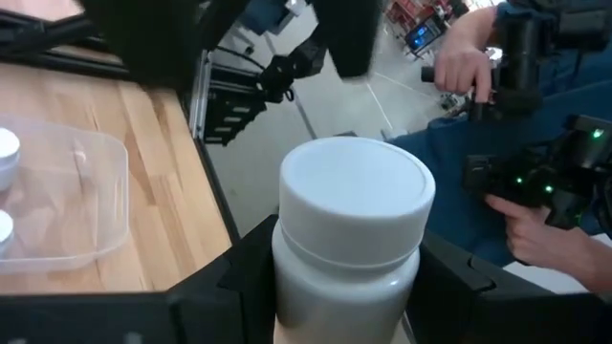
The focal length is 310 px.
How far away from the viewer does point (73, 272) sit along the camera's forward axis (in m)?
0.358

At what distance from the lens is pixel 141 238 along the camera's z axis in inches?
16.95

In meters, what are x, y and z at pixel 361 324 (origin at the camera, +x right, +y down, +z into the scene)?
(0.014, 0.039, 0.080)

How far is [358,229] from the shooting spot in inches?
2.55

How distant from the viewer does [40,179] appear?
383 millimetres

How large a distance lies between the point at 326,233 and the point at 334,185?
0.035 feet

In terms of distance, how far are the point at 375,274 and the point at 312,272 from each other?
15mm

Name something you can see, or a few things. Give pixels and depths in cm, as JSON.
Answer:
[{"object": "cap", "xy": [356, 196], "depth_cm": 6.7}]

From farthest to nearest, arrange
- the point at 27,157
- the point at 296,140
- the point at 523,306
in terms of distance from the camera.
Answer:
the point at 296,140 → the point at 27,157 → the point at 523,306

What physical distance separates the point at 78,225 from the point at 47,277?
68 mm

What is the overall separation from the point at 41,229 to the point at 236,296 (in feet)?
1.396

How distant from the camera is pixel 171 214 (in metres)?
0.480

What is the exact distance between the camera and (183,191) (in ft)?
1.691

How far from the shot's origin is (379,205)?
66 mm

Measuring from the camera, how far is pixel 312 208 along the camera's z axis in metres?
0.065

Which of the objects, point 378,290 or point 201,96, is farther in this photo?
point 201,96

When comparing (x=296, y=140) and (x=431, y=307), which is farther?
(x=296, y=140)

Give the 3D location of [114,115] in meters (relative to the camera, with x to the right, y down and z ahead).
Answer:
(-0.320, -0.099, 0.505)
